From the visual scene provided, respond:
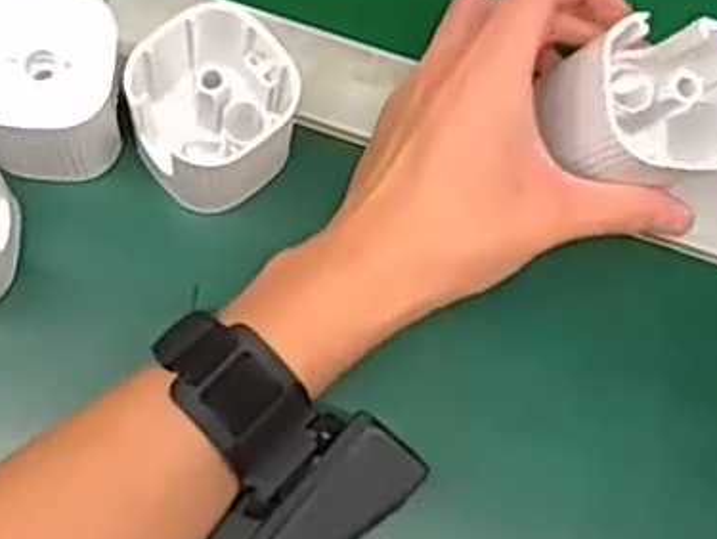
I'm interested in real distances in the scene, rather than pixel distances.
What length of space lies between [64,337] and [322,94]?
14.1 centimetres

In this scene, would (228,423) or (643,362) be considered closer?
(228,423)

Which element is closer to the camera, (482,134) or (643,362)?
(482,134)

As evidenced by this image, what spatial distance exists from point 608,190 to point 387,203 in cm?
7.7

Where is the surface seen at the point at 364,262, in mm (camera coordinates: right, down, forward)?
(2, -3, 383)

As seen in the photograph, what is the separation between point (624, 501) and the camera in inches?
16.66

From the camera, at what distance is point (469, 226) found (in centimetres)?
38.5

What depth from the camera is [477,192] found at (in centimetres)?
38.3

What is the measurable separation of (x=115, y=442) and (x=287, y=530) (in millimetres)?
63

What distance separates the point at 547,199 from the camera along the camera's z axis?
0.390 m

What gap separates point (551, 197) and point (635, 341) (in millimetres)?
69

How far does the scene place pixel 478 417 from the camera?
0.417m

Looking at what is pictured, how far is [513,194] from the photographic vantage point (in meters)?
0.385

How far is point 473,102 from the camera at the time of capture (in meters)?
0.383

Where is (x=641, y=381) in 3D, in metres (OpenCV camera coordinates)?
(0.101, 0.039, 0.424)

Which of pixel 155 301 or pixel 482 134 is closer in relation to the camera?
pixel 482 134

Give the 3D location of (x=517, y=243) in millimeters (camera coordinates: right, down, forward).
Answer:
(54, -9, 392)

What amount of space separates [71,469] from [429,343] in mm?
134

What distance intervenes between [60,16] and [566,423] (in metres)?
0.234

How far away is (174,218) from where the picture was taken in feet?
1.459

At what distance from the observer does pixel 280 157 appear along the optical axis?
1.415ft
